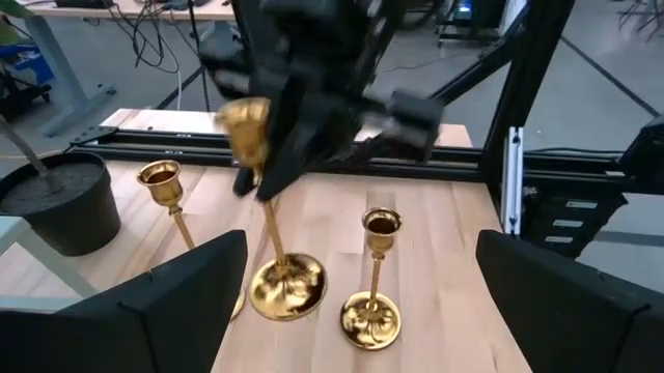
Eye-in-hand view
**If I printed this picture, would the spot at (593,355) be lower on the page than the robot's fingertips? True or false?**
true

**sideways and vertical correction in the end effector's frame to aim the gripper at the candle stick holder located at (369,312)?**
right by 2.7cm, then down by 19.5cm

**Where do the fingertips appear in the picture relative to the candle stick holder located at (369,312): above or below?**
above

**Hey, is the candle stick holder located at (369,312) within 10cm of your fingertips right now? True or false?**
false

